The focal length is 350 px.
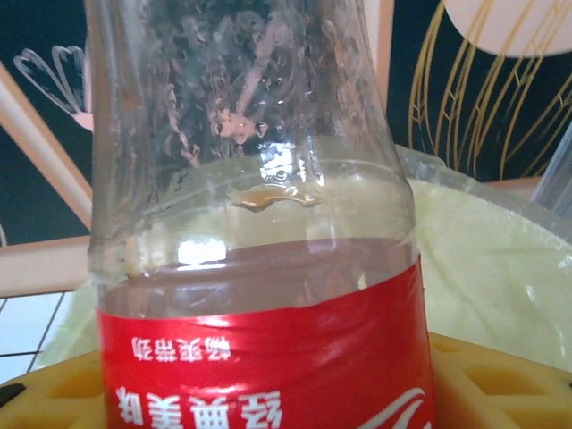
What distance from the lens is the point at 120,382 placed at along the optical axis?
5.5 cm

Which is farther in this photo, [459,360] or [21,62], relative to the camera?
[21,62]

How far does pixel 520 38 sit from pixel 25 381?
417 mm

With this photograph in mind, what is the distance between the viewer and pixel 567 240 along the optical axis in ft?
0.540

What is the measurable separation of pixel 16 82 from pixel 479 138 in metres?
0.480

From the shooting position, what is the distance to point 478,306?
23.3 centimetres

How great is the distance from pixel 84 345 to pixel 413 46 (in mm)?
343

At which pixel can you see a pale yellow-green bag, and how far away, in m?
(500,259), 0.200 m

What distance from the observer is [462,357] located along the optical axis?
7.2 cm

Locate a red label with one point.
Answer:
(268, 357)

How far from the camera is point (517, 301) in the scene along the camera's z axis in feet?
0.668

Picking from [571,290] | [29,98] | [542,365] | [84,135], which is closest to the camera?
[542,365]

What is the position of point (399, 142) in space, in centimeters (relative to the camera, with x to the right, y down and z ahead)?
(12.9, -8.6, 39.9)

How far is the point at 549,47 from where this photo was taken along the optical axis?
32.9cm

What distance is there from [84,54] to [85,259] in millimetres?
317

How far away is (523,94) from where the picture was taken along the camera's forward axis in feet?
1.188

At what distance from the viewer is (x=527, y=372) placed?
0.066 metres

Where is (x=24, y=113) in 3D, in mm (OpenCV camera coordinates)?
(-262, -105, 350)

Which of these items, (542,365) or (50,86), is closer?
(542,365)
